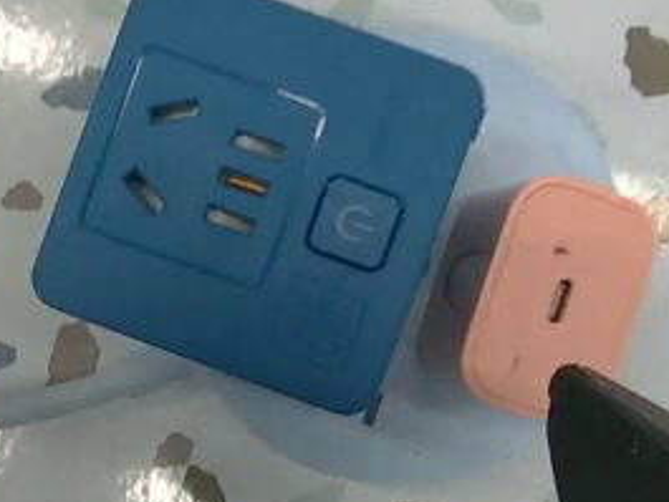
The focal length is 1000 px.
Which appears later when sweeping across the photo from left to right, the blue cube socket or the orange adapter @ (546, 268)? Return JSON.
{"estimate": "the orange adapter"}
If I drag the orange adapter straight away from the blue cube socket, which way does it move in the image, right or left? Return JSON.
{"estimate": "right"}
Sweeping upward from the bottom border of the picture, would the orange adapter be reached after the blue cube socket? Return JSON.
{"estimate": "no"}
